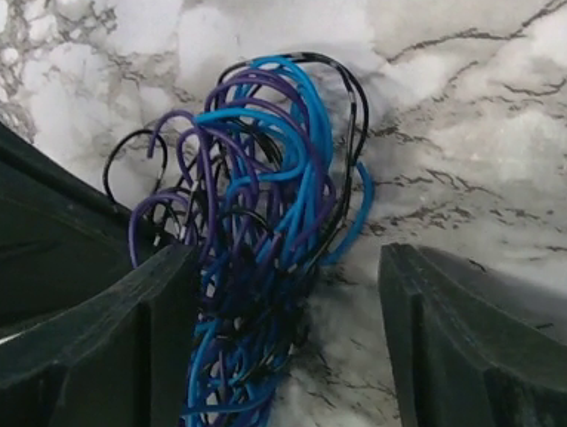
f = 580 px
Point column 433, row 248 lies at roughly 14.6 cm from the camera.
How much farther point column 332, row 160 is than point column 33, row 381 from the camera: 10.1 cm.
The camera is separated from point column 489, row 40 by 13.5 cm.
For point column 510, row 275 versus point column 273, row 37, the deeper object is point column 273, row 37.
The depth of point column 464, row 298 is 10.1 cm.
Going straight from point column 464, row 298 to point column 489, row 40 covers 6.8 cm.
